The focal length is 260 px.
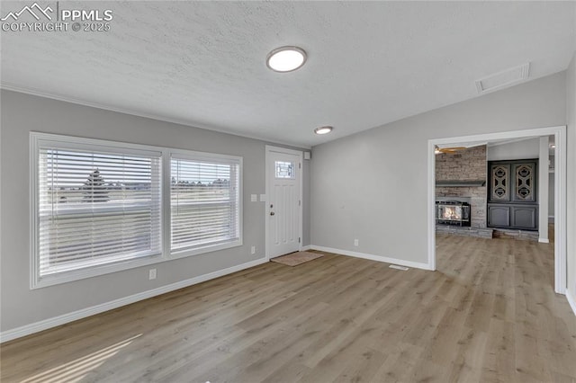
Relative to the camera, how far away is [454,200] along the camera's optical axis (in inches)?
331

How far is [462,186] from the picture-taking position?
8219 millimetres

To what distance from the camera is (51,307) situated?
2.66m

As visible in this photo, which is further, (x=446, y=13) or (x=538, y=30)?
(x=538, y=30)

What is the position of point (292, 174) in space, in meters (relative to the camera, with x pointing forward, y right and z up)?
(5.64, 0.11, 0.36)

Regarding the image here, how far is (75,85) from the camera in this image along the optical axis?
2.51 m

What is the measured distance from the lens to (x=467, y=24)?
2324 mm

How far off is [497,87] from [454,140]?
0.88 metres

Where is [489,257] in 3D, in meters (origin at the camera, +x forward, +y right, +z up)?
(5.38, 4.10, -1.35)

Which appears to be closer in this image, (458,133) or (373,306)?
(373,306)

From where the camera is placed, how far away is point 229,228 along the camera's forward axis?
14.5ft

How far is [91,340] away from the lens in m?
2.43

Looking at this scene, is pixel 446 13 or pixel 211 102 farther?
pixel 211 102

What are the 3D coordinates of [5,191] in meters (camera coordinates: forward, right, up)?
(2.41, -2.57, 0.00)

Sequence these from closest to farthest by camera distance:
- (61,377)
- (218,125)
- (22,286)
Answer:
(61,377), (22,286), (218,125)

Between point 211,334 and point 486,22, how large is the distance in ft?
12.5

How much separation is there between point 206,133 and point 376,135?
10.3ft

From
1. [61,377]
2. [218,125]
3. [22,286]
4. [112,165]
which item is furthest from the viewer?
[218,125]

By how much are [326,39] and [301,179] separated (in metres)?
3.73

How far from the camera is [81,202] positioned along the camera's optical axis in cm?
284

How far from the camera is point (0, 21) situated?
1.67 metres

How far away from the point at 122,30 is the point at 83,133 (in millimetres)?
1540

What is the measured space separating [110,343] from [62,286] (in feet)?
2.93
